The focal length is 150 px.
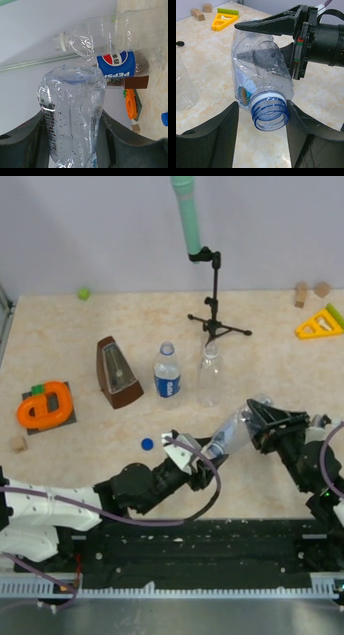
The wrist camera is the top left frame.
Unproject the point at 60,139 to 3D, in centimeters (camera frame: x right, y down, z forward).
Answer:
(-1.6, 3.8, 10.3)

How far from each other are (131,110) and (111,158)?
1.844 feet

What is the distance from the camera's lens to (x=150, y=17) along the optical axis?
0.768 feet

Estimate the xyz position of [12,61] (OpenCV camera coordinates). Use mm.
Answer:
(-467, -145, 968)

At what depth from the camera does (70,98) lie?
97 millimetres

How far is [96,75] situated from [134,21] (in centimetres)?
16.8

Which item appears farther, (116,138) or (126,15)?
(126,15)

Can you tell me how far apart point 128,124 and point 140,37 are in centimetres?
66.6

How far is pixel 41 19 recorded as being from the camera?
27.25 inches

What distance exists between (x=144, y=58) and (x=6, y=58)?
2.741 ft

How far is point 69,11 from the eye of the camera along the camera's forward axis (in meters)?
0.67

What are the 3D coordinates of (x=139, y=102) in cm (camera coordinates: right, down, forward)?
(20.0, 6.7, 55.4)

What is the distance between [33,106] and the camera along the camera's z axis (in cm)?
90.6

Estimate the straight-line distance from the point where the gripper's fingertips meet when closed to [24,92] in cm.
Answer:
87.8

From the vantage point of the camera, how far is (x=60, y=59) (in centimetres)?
98.1

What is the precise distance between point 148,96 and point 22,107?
0.73 m

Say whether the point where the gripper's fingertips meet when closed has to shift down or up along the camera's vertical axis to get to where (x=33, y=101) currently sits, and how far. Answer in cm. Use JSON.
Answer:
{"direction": "down", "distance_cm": 8.7}

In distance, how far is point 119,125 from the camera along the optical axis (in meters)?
0.09

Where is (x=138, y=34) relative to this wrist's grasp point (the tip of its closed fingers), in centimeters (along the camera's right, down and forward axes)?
(9.0, -9.5, 8.0)

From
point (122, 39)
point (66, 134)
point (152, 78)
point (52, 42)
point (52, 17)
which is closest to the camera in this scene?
point (66, 134)

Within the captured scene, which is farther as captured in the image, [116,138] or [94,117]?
[94,117]

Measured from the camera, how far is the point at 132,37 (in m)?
0.23

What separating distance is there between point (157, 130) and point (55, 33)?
64.2 centimetres

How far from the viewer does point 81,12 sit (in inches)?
27.18

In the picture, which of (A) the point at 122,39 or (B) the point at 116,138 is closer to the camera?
(B) the point at 116,138

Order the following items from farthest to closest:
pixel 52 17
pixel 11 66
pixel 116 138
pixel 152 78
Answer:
pixel 11 66, pixel 52 17, pixel 152 78, pixel 116 138

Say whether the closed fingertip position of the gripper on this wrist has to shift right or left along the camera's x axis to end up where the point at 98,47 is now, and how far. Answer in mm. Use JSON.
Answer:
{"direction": "right", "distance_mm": 31}
